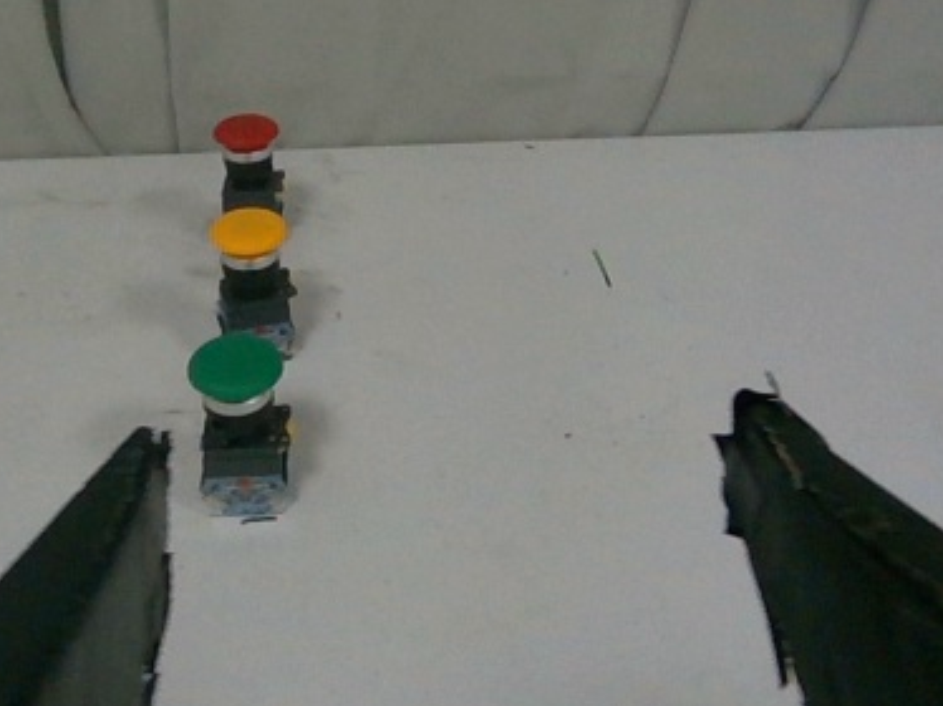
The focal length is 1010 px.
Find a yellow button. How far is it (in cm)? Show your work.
Location: (248, 230)
Edge pixels: (213, 233), (286, 233)
Span in the image = 286 − 213 = 73 px
Real span ≈ 3.5 cm
Distance = focal length × real span / span in the image = 1010 × 3.5 / 73 = 48.4 cm
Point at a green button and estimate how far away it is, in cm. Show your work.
Location: (235, 369)
Edge pixels: (190, 368), (281, 368)
Span in the image = 281 − 190 = 91 px
Real span ≈ 3.6 cm
Distance = focal length × real span / span in the image = 1010 × 3.6 / 91 = 40.0 cm
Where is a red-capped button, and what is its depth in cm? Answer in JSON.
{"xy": [240, 134], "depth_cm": 58.1}
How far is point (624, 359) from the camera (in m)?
0.515
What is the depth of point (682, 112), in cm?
70.4
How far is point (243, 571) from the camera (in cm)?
40.7
